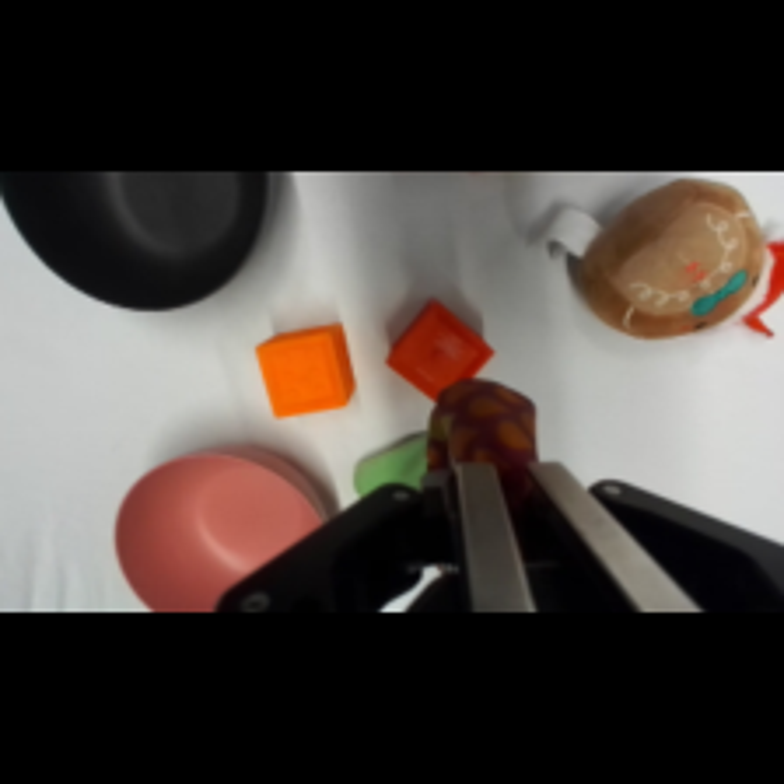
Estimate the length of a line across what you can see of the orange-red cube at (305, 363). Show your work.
Actual size ~ 5.6 cm
Endpoints: (299, 335), (315, 410)
Apparent size = sqrt((315 - 299)**2 + (410 - 335)**2) = 77 px
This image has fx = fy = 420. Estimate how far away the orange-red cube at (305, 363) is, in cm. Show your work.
Distance from the camera = focal length * actual size / apparent size = 420 * 5.6 / 77 = 30.5 cm
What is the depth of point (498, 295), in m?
0.331
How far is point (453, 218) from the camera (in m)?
0.317
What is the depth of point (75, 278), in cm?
28.4
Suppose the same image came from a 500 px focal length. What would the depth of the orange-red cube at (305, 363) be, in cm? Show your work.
Distance from the camera = focal length * actual size / apparent size = 500 * 5.6 / 77 = 36.4 cm
